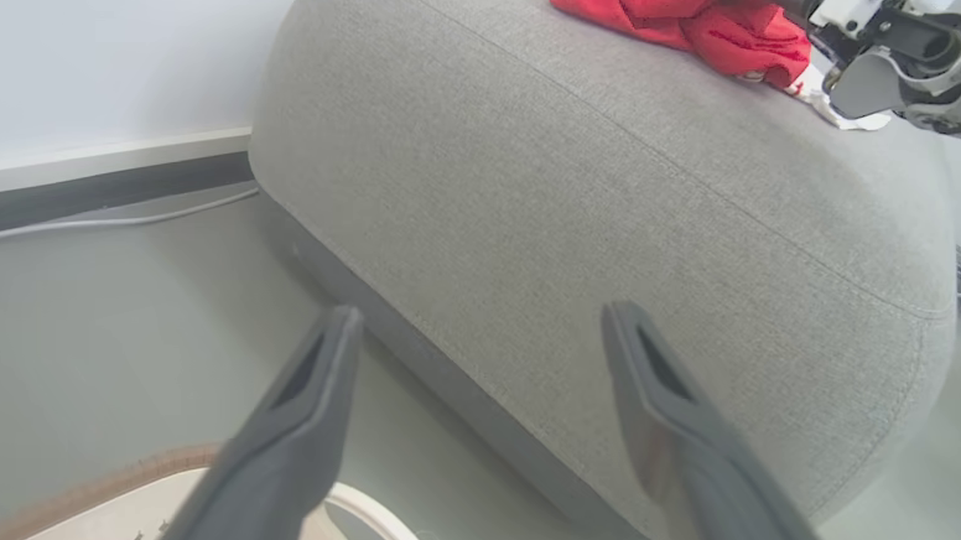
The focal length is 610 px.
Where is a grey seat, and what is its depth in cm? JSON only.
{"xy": [517, 165], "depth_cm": 39.5}
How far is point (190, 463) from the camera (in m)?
0.29
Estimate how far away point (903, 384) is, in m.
0.32
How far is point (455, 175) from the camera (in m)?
0.42
